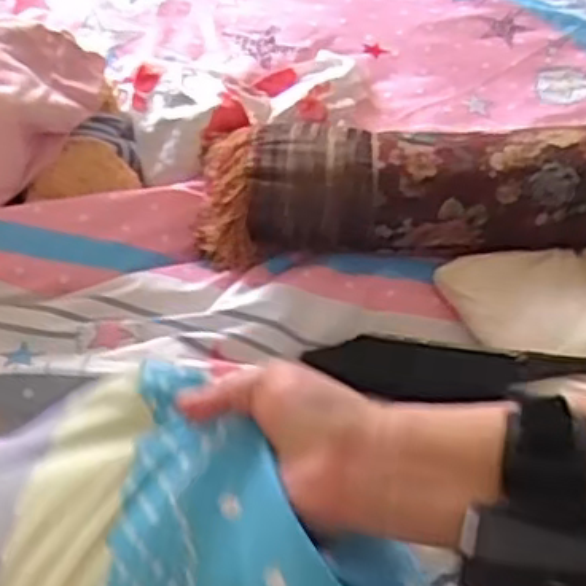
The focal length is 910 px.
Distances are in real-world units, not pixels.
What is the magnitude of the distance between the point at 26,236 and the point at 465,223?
1.516 ft

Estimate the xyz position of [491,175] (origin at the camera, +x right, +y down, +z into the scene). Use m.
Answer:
(0.203, -0.122, 0.979)

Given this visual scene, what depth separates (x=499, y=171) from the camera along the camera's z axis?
98.1 centimetres

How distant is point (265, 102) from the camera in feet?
3.84

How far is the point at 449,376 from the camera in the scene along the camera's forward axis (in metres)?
0.91

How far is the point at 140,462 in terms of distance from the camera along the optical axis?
47.2cm

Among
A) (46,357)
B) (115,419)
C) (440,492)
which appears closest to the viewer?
(440,492)

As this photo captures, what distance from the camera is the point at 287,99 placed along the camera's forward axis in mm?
1182

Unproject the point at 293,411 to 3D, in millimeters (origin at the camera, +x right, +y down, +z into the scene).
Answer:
(0, 57, 445)

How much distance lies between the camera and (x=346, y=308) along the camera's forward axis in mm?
998

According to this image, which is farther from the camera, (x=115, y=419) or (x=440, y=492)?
(x=115, y=419)

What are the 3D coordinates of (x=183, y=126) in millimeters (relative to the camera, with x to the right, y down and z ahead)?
(-132, -201, 1091)

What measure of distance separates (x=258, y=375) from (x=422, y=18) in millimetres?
984

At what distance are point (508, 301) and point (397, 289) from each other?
0.407 ft

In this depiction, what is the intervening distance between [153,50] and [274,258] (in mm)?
408

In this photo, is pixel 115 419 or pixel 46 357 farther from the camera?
pixel 46 357

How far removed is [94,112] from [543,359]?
0.54m

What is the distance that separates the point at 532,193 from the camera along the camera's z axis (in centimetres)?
97.4

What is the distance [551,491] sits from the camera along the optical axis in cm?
40.0

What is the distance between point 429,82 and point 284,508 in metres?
0.92

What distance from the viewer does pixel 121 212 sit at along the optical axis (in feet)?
3.18

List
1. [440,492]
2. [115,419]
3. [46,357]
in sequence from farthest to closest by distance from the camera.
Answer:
1. [46,357]
2. [115,419]
3. [440,492]
